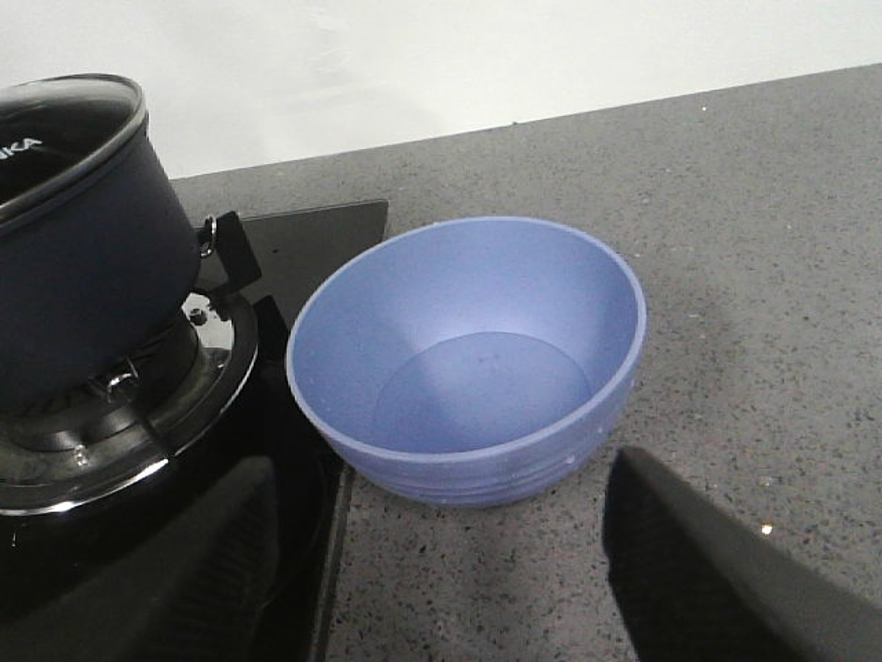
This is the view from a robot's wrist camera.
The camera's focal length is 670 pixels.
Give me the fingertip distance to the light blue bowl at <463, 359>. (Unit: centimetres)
23.2 centimetres.
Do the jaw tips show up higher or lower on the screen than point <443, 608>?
Higher.
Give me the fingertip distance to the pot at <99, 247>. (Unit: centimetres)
22.6 centimetres.
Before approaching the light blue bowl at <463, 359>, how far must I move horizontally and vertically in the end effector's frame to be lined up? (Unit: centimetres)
1.2 centimetres to the right, 7.2 centimetres down.
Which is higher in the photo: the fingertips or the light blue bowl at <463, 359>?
The light blue bowl at <463, 359>.
